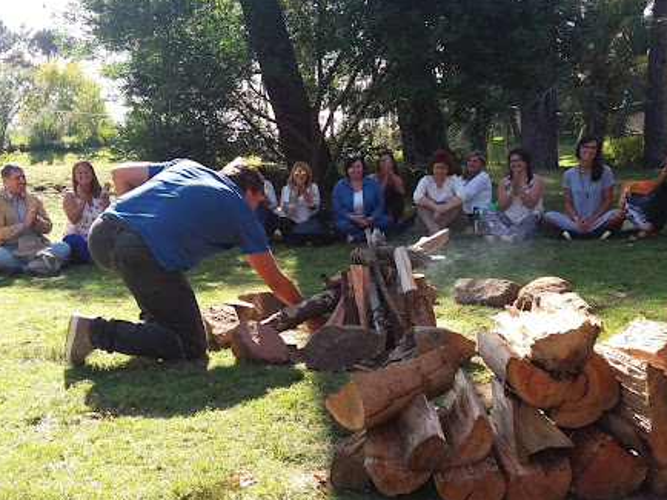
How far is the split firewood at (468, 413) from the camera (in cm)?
282.2
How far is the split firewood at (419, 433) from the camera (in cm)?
281.4
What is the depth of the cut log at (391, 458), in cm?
289.6
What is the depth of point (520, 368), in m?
2.773
